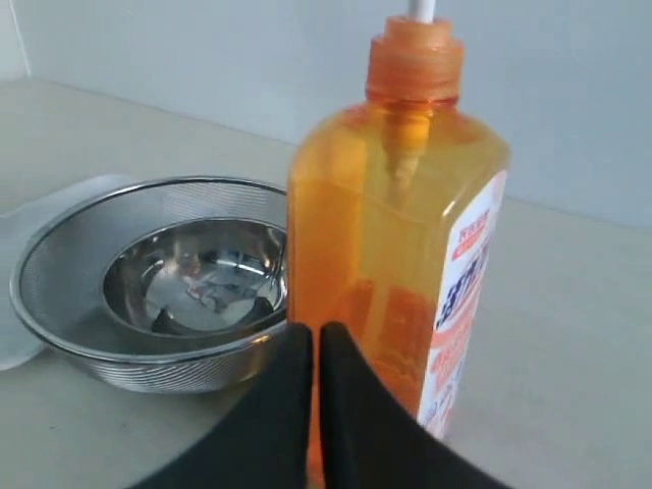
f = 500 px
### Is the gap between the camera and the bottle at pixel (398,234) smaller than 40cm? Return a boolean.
True

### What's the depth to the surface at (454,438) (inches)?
About 12.5in from the camera.

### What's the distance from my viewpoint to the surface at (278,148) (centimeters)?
Approximately 69.8cm.

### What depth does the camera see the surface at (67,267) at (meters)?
Close to 0.372m.

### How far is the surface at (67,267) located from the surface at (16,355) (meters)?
Approximately 0.068m.

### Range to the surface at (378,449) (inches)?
2.7in from the camera.

